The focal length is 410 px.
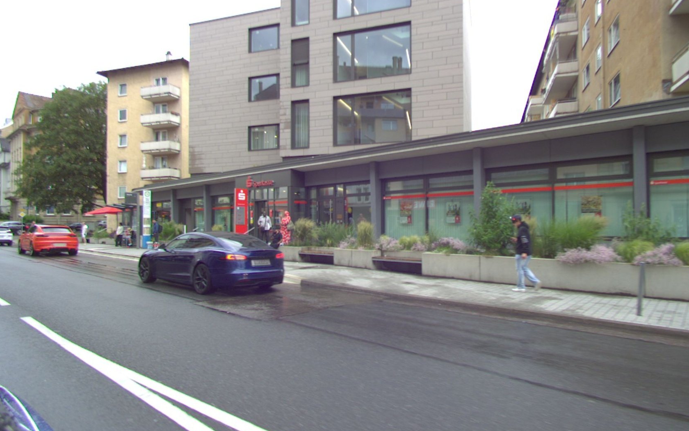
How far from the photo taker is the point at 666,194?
1220 cm

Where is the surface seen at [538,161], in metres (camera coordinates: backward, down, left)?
(-14.26, -1.85, -6.84)

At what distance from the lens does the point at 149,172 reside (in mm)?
41712

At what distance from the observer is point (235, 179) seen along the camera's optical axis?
25817mm

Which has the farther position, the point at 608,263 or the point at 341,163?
the point at 341,163

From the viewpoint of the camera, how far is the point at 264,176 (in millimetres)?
23363

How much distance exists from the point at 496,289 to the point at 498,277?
3.19 feet

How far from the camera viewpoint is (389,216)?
63.3 feet

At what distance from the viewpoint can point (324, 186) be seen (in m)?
21.6

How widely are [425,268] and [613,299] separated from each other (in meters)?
5.08

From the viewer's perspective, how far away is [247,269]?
28.5 feet

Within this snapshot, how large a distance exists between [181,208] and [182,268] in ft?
80.9

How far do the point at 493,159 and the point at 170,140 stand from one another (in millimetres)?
36672

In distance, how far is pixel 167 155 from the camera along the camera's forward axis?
42413 mm

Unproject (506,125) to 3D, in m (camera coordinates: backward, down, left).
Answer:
(-14.89, -3.19, -5.96)

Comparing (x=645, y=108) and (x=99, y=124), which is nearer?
(x=645, y=108)

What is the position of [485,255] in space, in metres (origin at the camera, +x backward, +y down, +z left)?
(-11.39, 1.10, -3.97)

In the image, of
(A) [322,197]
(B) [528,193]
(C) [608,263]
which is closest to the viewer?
(C) [608,263]

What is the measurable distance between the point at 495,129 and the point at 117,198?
140 feet

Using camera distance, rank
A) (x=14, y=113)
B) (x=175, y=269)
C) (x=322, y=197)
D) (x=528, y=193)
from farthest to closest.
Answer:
1. (x=14, y=113)
2. (x=322, y=197)
3. (x=528, y=193)
4. (x=175, y=269)

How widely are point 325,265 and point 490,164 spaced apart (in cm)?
728

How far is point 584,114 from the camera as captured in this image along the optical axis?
13250 mm

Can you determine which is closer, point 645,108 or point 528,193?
point 645,108
